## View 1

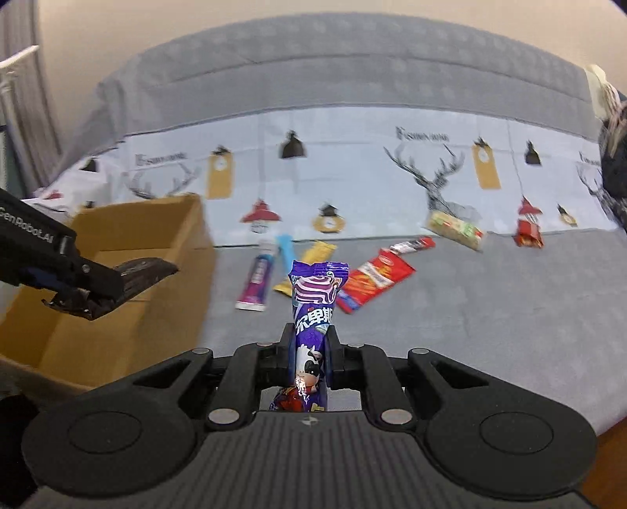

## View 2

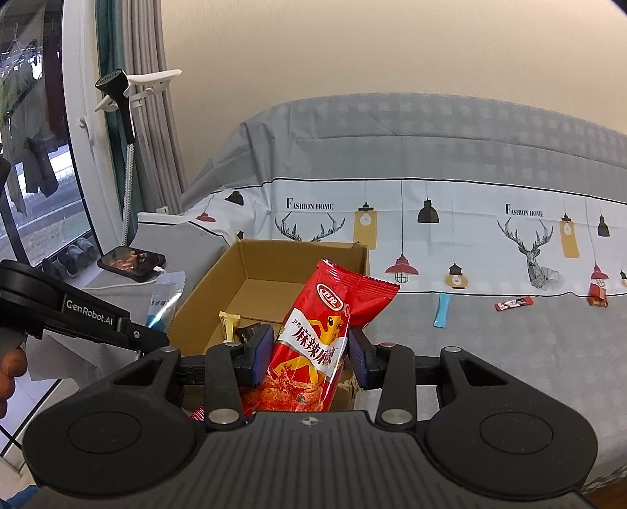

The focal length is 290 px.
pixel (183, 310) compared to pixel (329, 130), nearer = pixel (183, 310)
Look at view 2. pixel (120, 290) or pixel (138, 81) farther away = pixel (138, 81)
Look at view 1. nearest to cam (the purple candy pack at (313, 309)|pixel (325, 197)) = the purple candy pack at (313, 309)
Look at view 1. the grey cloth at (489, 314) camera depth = 37 centimeters
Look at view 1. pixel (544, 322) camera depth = 34 centimeters
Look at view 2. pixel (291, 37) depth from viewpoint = 78 centimeters
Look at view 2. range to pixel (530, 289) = 56 centimeters
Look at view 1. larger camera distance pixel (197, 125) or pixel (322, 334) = pixel (197, 125)
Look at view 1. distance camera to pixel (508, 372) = 30 centimeters
